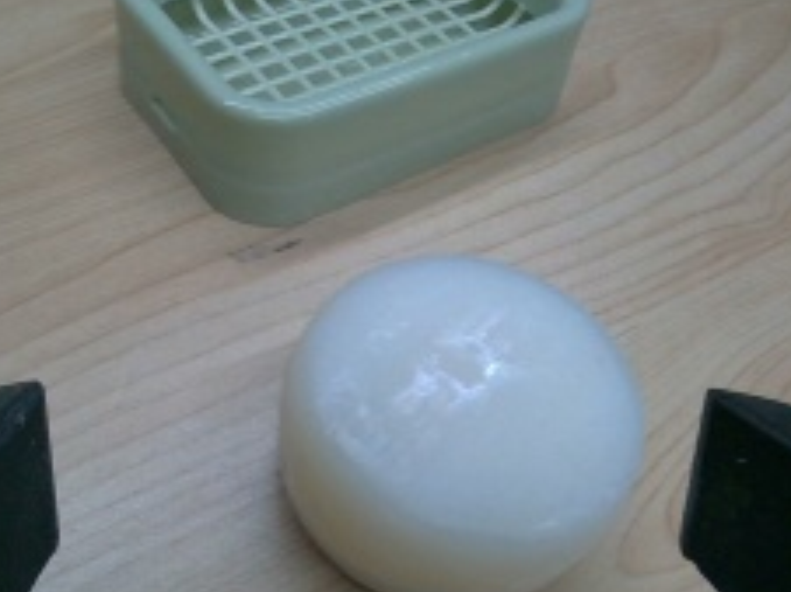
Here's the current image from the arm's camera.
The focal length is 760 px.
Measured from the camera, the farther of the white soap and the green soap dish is the green soap dish.
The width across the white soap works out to 0.07 metres.
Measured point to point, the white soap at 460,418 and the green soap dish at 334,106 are 0.09 metres apart.
